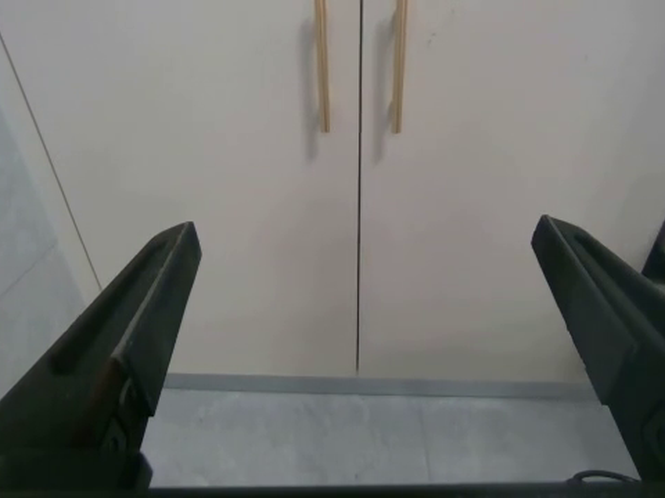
### At what distance from the camera does the spot at pixel (654,251) appear?
24.4 in

### How far is the spot at pixel (424,222) from me, looking through this camera?
23.7 in

### Compare the depth of the spot at pixel (68,107) and the spot at pixel (333,471). Which is farther?
the spot at pixel (333,471)

### Distance of the spot at pixel (448,47) from the lens?
18.9 in

### Estimate the distance between the camera and the spot at pixel (615,39).
18.4 in

### What's the distance to the spot at pixel (567,199) from the camera position?
22.6 in

